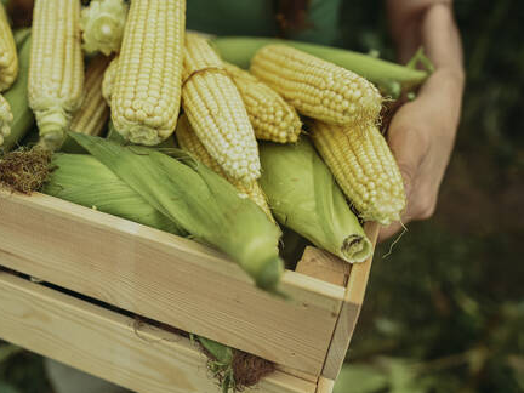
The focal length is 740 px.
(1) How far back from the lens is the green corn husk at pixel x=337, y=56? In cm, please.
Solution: Approximately 72.4 cm.
